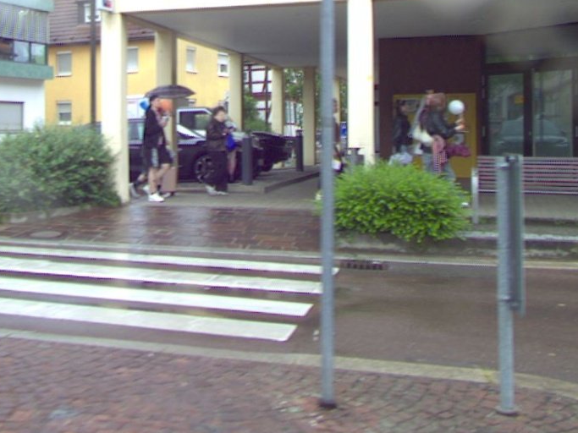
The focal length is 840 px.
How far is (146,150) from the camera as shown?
14.1m

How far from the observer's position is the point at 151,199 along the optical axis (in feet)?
46.6

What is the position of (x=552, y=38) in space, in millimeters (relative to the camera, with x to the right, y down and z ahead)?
(5693, -3855, 19958)

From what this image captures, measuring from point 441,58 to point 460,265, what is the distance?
29.8ft

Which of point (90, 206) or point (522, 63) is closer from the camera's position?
point (90, 206)

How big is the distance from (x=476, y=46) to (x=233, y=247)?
9642 mm

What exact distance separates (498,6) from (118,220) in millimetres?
7052

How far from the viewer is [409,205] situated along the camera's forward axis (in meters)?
10.3

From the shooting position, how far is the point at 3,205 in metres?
11.7

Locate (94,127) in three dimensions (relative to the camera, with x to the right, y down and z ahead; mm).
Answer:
(-3123, -1348, 13233)

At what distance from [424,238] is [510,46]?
11.1 m

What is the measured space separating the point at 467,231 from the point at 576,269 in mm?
1262

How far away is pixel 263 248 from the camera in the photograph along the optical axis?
10.3m

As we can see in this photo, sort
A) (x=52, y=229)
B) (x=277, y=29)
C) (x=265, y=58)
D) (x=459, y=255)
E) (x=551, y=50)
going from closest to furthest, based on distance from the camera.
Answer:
(x=459, y=255) → (x=52, y=229) → (x=277, y=29) → (x=551, y=50) → (x=265, y=58)

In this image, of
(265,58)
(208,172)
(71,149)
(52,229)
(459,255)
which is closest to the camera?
(459,255)

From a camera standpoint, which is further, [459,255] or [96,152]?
[96,152]

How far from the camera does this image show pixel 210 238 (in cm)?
1077

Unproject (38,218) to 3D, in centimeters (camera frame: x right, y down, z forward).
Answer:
(-364, 7, 1194)

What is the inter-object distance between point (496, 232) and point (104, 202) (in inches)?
230

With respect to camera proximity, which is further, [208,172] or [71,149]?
[208,172]

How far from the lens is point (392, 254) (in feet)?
33.7

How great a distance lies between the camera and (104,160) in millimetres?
12975

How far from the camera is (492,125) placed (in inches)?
706
